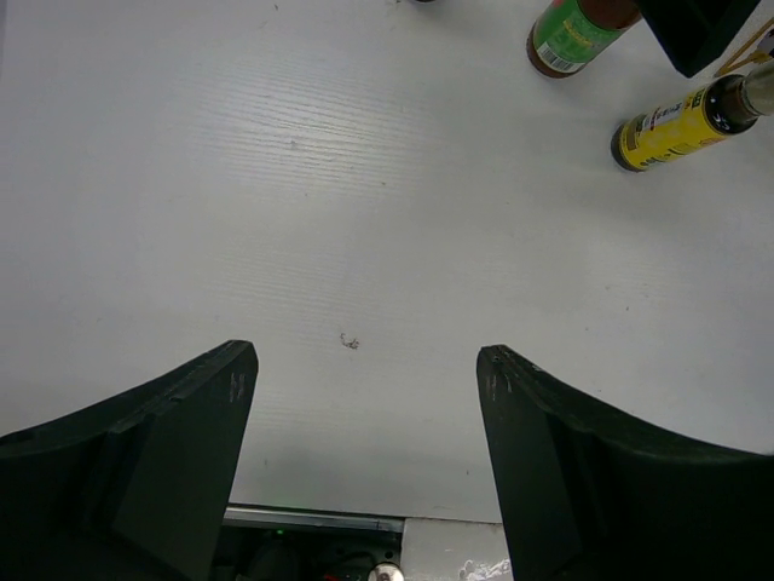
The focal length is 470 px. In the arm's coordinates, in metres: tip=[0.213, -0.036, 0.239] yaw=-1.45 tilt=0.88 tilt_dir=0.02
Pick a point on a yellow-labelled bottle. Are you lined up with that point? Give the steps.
Yellow-labelled bottle: pixel (677, 121)
Spot straight below the gripper: (342, 316)
Gap right in the picture ≈ 0.220 m
Gap up in the picture ≈ 0.134 m
Picture right, in the arm's axes = (cos(yaw), sin(yaw)) = (cos(-1.45), sin(-1.45)) = (0.121, -0.993)
Picture up, in the arm's axes = (-sin(yaw), cos(yaw)) = (0.993, 0.121)
Move = gap right × picture right + gap up × picture up = 0.220 × (0.121, -0.993) + 0.134 × (0.993, 0.121) = (0.160, -0.202) m
New position = tip + move = (0.213, -0.036) + (0.160, -0.202) = (0.373, -0.238) m
Length of the move = √(0.160² + (-0.202)²) = 0.258 m
Lined up (within 0.02 m)? 0.258 ≥ 0.02, so no
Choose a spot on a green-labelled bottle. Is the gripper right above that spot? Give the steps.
Green-labelled bottle: pixel (575, 30)
Spot straight below the gripper: (342, 316)
Gap right in the picture ≈ 0.153 m
Gap up in the picture ≈ 0.196 m
Picture right, in the arm's axes = (cos(yaw), sin(yaw)) = (cos(-1.45), sin(-1.45)) = (0.121, -0.993)
Picture up, in the arm's axes = (-sin(yaw), cos(yaw)) = (0.993, 0.121)
Move = gap right × picture right + gap up × picture up = 0.153 × (0.121, -0.993) + 0.196 × (0.993, 0.121) = (0.213, -0.128) m
New position = tip + move = (0.213, -0.036) + (0.213, -0.128) = (0.426, -0.164) m
Length of the move = √(0.213² + (-0.128)²) = 0.249 m
Lined up (within 0.02 m)? 0.249 ≥ 0.02, so no
